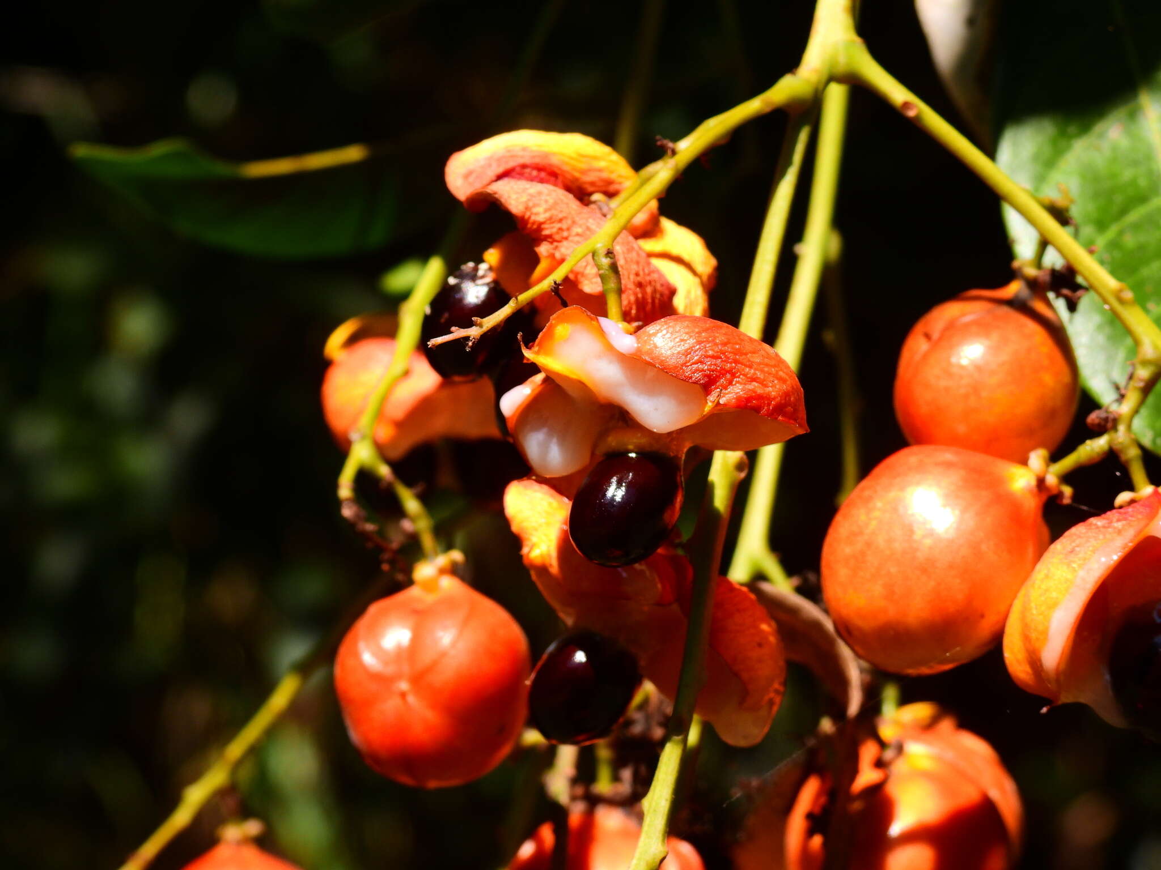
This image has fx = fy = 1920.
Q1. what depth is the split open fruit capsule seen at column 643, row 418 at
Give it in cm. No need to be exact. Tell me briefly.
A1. Somewhere near 12 cm.

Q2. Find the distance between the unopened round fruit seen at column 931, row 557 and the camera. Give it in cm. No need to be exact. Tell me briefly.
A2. Around 13 cm.

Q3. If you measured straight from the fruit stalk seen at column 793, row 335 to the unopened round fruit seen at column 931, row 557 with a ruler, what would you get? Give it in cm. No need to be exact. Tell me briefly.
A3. Best guess: 2 cm.

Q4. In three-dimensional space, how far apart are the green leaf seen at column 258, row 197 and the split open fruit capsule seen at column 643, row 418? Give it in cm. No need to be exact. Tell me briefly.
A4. About 8 cm.

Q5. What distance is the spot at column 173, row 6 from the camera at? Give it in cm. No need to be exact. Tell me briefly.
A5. Around 24 cm.

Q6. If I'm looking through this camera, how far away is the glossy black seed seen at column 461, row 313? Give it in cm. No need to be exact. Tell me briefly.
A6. Depth: 14 cm.

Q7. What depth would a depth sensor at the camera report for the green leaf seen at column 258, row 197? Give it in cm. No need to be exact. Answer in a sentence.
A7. I'd estimate 18 cm.

